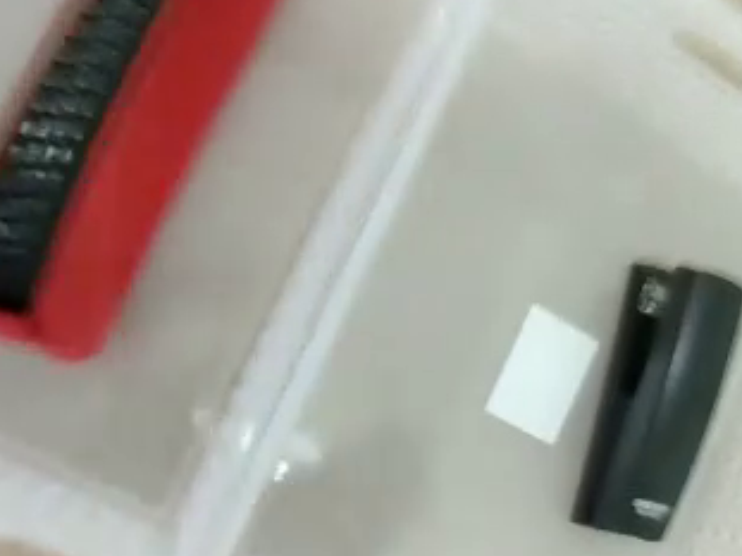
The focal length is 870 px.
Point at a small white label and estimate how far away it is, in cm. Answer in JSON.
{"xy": [545, 371], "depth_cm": 36.9}
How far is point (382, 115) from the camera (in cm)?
30.0
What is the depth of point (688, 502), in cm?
38.4
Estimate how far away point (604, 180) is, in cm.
37.4
